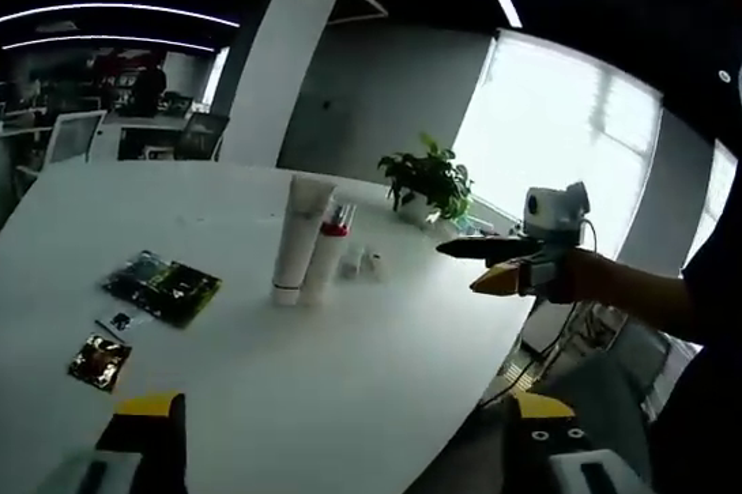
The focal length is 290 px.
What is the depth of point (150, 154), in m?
1.735
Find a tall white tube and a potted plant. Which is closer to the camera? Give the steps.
Tall white tube: pixel (309, 196), depth: about 34.1 cm
Potted plant: pixel (428, 185), depth: about 106.6 cm
Depths: 34.1 < 106.6
Answer: tall white tube
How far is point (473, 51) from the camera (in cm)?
202.1
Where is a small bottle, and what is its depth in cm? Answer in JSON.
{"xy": [331, 244], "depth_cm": 39.0}
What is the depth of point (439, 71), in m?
2.303
